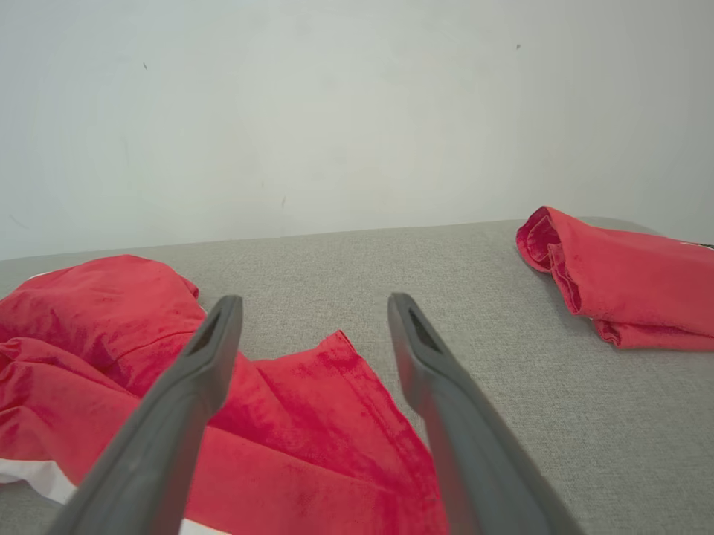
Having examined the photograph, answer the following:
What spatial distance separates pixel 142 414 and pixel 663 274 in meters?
0.349

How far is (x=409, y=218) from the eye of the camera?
0.661m

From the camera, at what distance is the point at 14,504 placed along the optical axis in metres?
0.186

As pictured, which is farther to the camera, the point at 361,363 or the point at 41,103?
the point at 41,103

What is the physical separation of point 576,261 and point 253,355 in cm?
25.7

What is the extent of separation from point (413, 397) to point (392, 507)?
11.9 centimetres

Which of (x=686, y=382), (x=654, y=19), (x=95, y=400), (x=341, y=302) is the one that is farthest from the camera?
(x=654, y=19)

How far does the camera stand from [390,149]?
606 millimetres

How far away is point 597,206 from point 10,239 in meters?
1.145

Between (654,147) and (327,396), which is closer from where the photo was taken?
(327,396)

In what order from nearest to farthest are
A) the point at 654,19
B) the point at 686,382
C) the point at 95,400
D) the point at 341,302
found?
the point at 95,400, the point at 686,382, the point at 341,302, the point at 654,19

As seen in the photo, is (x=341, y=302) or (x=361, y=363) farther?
(x=341, y=302)

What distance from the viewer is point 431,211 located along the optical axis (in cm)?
65.4

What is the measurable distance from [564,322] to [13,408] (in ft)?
1.238

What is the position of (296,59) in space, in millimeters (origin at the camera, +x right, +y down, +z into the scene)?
(-92, -316, 543)

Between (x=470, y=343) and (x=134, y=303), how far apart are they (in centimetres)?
24.1

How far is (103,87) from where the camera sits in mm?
561

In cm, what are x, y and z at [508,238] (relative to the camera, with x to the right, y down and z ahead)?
(16.6, -3.2, 42.0)

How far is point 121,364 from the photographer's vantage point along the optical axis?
0.719 ft

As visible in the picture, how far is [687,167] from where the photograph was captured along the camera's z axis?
613 millimetres

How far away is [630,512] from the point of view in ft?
0.578

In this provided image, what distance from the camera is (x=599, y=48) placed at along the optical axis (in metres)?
0.534

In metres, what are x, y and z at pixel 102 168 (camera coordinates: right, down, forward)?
(-0.467, -0.183, 0.625)
